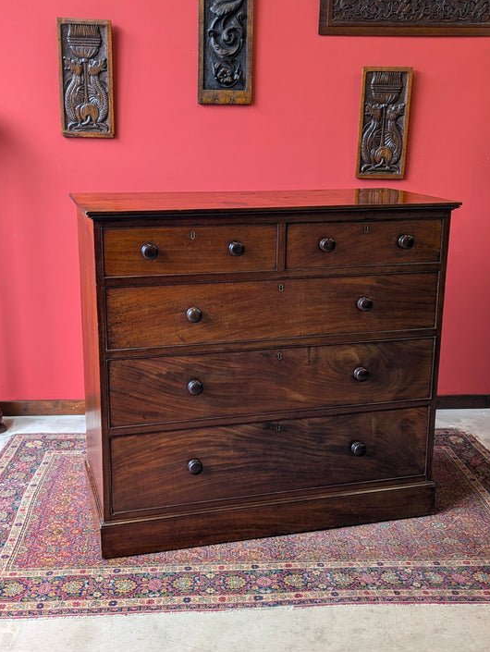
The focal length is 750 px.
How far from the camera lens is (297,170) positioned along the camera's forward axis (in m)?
3.34

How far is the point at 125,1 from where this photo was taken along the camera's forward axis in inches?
121

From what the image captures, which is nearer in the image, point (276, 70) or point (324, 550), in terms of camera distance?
point (324, 550)

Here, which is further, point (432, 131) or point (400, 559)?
point (432, 131)

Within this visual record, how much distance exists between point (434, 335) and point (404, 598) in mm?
873

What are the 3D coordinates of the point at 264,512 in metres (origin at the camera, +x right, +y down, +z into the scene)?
(0.07, 0.63, 2.52)

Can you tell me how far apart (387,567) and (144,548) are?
0.77 metres

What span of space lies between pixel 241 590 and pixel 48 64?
2211 mm

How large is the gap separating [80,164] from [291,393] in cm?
146

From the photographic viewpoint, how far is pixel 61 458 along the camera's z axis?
306 centimetres

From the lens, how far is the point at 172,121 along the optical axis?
127 inches

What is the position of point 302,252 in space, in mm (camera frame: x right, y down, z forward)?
(182, -231, 2374)

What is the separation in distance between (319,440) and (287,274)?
59cm

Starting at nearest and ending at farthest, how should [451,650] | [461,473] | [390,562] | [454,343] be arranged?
[451,650] < [390,562] < [461,473] < [454,343]

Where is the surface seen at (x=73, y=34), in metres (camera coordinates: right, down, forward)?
(-0.70, -1.18, 3.06)

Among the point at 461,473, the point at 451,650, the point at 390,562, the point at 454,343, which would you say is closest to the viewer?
the point at 451,650

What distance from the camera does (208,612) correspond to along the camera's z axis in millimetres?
2128

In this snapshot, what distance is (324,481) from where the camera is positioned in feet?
8.47

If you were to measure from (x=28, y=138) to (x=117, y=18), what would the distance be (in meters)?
0.62

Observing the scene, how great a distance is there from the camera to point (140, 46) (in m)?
3.13

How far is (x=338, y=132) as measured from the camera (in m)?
3.33

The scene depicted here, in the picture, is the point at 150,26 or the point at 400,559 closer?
the point at 400,559

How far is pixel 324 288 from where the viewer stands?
7.95ft
